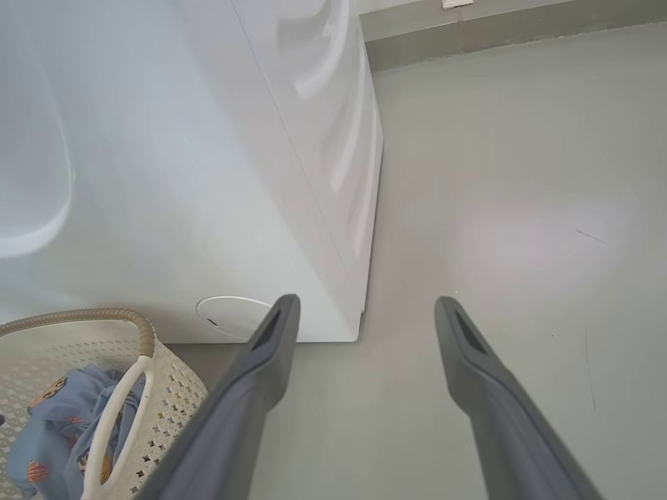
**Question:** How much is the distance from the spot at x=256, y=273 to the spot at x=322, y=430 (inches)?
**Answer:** Estimated: 7.2 inches.

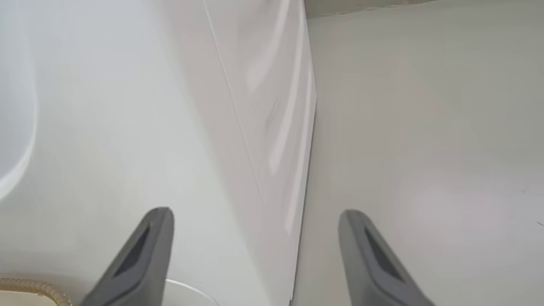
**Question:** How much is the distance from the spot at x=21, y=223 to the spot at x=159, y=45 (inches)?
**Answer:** Estimated: 9.1 inches.

